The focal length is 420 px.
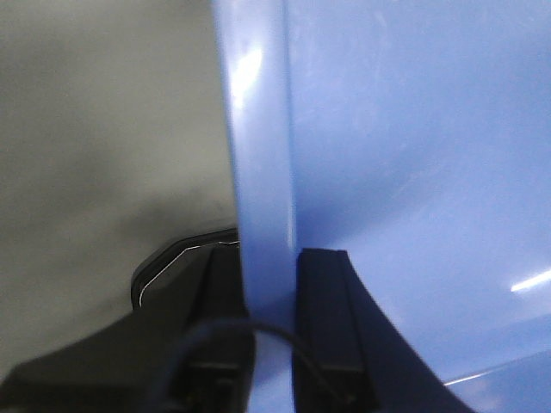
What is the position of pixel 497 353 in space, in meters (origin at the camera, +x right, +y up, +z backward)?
(0.103, -0.074, -0.191)

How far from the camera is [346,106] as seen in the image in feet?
0.412

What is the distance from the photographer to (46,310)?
38.91 inches

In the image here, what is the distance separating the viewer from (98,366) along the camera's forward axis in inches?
2.43

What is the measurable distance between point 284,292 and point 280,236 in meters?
0.013

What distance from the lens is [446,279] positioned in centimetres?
16.7

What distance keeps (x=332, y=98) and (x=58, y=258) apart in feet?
3.217

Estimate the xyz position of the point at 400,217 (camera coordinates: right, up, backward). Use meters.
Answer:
(0.048, -0.011, -0.151)

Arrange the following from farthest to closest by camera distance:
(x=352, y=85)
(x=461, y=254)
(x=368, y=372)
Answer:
(x=461, y=254) → (x=352, y=85) → (x=368, y=372)

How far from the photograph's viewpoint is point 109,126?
0.892 meters

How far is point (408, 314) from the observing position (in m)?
0.174

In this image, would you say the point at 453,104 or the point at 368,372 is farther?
the point at 453,104

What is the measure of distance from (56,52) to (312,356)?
94.3cm

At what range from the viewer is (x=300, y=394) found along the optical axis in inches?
3.25

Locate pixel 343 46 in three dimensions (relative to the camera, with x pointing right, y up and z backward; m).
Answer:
(0.022, 0.039, -0.119)

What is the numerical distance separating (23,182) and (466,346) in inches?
37.02

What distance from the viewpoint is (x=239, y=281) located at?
9.5cm

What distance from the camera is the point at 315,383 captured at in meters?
0.073

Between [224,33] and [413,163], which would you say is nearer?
[224,33]

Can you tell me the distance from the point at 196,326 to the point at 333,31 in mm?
86

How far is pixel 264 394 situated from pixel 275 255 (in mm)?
58

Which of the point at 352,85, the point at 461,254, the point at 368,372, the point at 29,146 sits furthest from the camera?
the point at 29,146

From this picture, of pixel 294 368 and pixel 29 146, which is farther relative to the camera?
pixel 29 146
